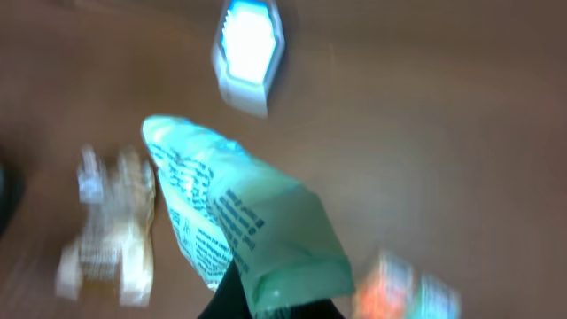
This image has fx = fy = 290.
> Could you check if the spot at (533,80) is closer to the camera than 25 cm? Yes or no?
No
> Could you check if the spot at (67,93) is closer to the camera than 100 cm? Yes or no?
Yes
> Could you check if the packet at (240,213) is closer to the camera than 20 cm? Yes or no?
Yes
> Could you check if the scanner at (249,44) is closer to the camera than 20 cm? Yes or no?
No
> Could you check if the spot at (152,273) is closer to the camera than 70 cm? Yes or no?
Yes
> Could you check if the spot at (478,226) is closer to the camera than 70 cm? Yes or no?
Yes
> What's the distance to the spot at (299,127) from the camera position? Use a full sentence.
The camera's distance to the spot at (299,127) comes out to 47.2 cm.
